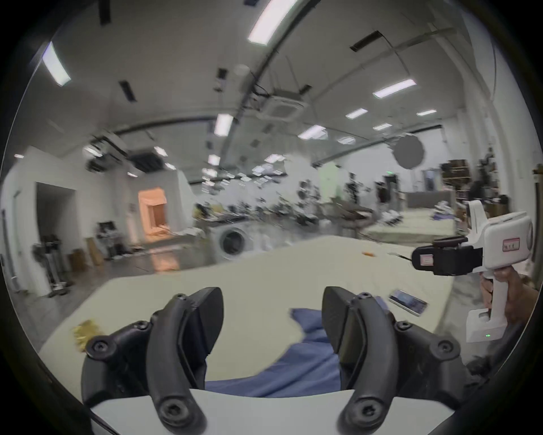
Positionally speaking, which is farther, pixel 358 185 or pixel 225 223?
pixel 358 185

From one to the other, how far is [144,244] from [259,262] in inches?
68.96

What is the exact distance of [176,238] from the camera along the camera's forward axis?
6.073ft

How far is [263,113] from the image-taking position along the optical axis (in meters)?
3.64

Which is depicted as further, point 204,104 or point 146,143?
point 146,143

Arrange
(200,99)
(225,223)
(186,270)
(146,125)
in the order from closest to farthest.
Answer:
(186,270), (225,223), (146,125), (200,99)

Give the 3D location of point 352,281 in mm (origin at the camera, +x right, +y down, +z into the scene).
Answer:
(361, 283, 622)

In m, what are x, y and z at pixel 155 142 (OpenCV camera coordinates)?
(-6.224, -4.044, 6.441)

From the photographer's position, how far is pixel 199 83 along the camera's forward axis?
12.560 ft

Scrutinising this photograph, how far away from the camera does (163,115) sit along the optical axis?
472.0cm

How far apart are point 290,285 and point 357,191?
15.155 feet

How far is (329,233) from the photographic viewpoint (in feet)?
12.93

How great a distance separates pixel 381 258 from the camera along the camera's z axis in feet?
2.46

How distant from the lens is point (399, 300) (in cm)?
38.7

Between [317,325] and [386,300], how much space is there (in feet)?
0.89

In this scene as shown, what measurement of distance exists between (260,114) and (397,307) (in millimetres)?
4578

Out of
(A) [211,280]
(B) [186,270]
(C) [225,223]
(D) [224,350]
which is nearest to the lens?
(D) [224,350]

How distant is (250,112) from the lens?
6.51m

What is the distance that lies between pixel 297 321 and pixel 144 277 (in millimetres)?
1104

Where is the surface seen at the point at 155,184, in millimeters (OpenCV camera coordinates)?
(-5039, -1460, 5683)

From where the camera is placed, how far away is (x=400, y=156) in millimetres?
2739

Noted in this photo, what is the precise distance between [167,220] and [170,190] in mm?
1296

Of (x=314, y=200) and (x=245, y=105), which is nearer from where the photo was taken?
(x=245, y=105)
